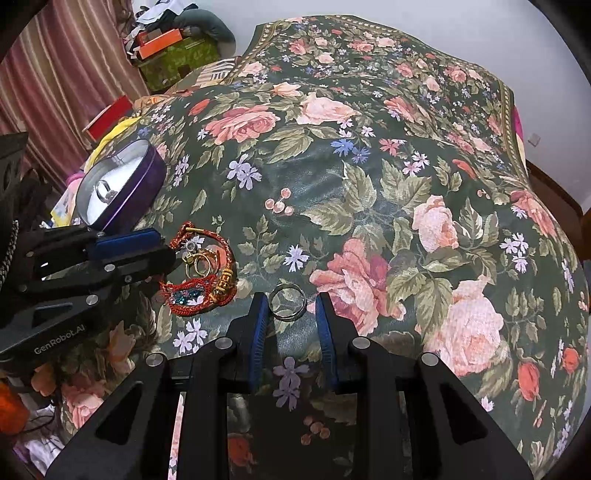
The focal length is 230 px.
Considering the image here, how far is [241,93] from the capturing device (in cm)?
19.1

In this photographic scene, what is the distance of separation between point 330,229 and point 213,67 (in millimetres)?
1069

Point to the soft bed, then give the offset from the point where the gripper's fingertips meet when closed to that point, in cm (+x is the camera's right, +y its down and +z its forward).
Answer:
(369, 165), offset (5.1, -8.6, 0.3)

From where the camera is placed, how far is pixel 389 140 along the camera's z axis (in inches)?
5.34

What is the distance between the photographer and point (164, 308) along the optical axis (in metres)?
0.13

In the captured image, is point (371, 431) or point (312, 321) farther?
point (312, 321)

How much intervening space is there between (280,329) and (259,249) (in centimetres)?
5.0

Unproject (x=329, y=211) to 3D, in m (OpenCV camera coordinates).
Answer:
(0.024, -0.020, 0.132)

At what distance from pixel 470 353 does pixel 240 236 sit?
0.478ft

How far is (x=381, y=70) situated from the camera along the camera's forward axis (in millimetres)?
333

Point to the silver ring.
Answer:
[287, 303]

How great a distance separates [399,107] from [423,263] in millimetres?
236

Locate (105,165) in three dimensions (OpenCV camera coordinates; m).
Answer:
(-0.193, -0.084, 0.173)

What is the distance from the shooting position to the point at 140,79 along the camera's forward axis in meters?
1.06

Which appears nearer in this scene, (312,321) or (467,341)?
(467,341)

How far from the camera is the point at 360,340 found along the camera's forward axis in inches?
3.10

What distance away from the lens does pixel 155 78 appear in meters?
1.07

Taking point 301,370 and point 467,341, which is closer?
point 467,341

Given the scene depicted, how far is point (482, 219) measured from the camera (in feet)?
0.35
